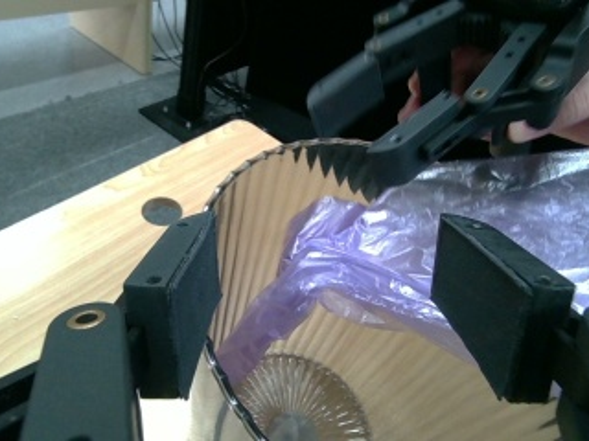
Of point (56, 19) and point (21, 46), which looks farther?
point (56, 19)

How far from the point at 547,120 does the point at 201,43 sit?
1573mm

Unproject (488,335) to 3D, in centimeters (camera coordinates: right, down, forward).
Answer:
(3.8, 2.3, 7.8)

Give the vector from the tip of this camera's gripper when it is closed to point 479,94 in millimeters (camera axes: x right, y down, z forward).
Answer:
(63, -57, 43)

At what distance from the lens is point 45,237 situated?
43.4cm

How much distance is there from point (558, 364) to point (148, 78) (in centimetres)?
210.9

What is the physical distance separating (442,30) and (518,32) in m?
0.039

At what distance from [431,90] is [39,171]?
4.824ft

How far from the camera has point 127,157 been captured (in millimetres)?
1498

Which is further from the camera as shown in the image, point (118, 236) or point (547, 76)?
point (118, 236)

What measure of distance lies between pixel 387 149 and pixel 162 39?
7.000 feet

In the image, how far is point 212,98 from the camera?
1.832 meters

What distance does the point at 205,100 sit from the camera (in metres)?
1.720

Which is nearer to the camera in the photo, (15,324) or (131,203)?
(15,324)

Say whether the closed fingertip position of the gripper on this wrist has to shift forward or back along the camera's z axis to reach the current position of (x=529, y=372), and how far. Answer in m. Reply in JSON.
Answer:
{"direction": "back", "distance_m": 0.043}

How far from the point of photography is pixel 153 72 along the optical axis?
195.4 cm

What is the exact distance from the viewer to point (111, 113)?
165.4 centimetres

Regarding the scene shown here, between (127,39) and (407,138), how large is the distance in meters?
2.120

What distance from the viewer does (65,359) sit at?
0.055 metres

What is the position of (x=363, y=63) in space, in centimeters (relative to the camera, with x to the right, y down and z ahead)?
(3.3, -7.6, 19.3)

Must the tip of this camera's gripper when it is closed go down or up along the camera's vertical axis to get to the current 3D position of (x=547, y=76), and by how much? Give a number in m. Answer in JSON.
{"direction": "up", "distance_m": 0.062}

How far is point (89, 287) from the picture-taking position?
1.337 ft

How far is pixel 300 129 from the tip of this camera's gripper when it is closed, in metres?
1.532

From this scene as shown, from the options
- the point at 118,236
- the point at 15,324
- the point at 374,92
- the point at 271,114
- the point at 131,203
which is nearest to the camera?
the point at 374,92

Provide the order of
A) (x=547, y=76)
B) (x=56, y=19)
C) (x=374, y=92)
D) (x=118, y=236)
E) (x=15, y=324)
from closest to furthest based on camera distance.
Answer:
(x=547, y=76), (x=374, y=92), (x=15, y=324), (x=118, y=236), (x=56, y=19)

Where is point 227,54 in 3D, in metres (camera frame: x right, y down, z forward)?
(-0.273, -0.676, 1.616)

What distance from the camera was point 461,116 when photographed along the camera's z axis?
0.163 m
